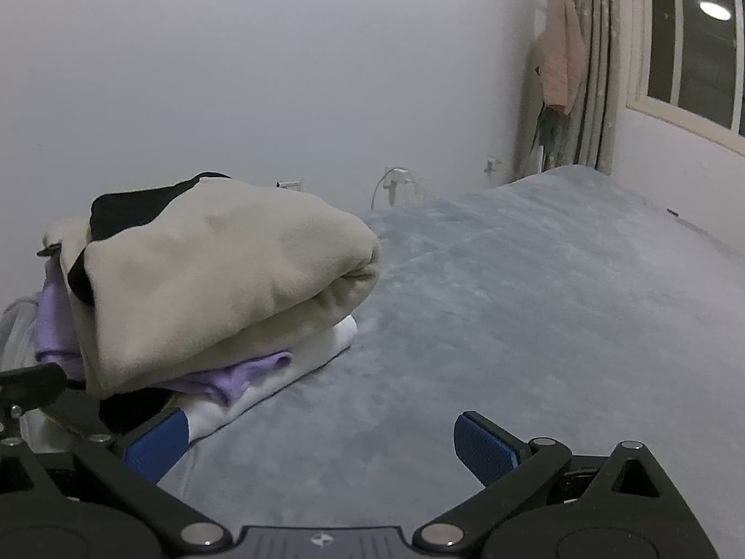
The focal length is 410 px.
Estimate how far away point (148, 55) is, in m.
0.810
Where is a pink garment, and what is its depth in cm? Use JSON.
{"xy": [563, 69], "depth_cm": 160.3}
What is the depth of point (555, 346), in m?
0.323
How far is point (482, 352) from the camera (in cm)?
31.0
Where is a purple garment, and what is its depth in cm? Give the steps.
Position in the image: (225, 386)
Endpoints: (224, 368), (233, 403)
Size in pixels = sqrt((233 - 224)**2 + (403 - 368)**2) = 36 px
True size ~ 2.0 cm
Depth = focal length * true size / size in pixels = 410 * 2.0 / 36 = 22.8 cm
